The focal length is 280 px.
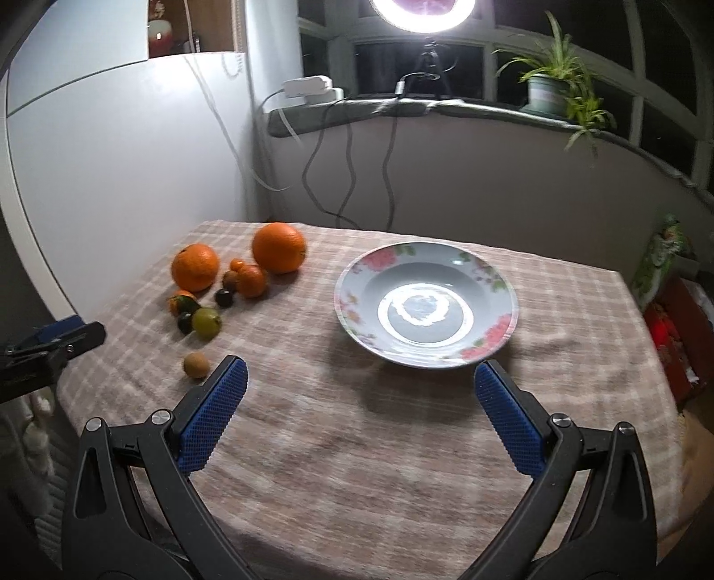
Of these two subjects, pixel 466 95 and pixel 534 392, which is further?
pixel 466 95

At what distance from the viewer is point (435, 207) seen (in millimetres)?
647

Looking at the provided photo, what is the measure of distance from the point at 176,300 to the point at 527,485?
1.302 feet

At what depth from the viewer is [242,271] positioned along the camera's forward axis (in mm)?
307

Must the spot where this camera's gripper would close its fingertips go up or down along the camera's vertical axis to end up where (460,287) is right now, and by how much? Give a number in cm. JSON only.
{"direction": "up", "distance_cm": 3.0}

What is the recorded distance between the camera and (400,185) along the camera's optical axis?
64.1 centimetres

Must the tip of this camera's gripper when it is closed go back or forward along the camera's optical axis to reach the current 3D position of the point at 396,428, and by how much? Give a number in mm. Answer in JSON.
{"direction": "forward", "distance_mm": 60}

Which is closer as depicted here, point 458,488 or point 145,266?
point 458,488

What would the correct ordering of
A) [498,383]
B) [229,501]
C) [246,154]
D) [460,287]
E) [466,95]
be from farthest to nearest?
[466,95], [246,154], [460,287], [229,501], [498,383]

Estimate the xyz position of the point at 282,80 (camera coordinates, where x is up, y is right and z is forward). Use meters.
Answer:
(0.638, -0.240, 0.677)

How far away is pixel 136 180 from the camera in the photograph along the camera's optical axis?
1.175 feet

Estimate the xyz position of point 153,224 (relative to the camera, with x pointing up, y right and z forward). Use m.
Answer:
(0.112, -0.400, 0.420)

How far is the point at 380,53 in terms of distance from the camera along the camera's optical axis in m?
1.02

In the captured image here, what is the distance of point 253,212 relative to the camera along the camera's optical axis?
731 mm

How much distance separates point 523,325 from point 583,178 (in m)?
0.51

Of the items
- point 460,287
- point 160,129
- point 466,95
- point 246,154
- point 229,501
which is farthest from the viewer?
point 466,95

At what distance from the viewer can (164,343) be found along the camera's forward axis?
0.26 meters

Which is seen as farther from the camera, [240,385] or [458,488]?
[458,488]

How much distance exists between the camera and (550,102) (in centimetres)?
42.5

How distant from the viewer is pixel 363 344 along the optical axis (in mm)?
219

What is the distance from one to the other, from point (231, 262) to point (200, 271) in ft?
0.17

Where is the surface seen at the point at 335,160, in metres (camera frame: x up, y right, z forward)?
(0.300, -0.056, 0.633)

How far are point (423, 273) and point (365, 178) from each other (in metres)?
0.42

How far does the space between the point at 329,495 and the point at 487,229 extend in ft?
2.18

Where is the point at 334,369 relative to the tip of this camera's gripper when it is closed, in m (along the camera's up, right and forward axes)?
(-0.042, -0.022, 0.110)

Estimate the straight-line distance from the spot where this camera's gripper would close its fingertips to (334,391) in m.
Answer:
0.11

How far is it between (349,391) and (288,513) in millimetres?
115
